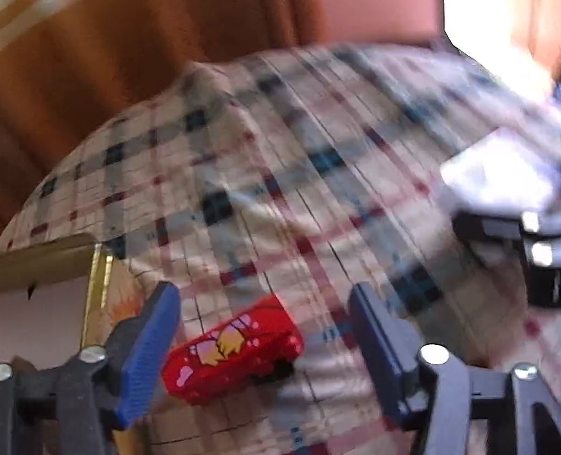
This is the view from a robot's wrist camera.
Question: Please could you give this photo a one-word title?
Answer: Gripper

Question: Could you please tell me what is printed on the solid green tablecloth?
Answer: The cloth isn't solid green; it has a plaid pattern on a pale background.

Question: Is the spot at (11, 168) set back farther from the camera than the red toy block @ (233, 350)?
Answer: Yes.

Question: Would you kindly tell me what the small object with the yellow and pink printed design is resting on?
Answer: On the cloth-covered surface

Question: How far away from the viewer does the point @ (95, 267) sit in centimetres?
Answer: Somewhere near 14.6 centimetres.

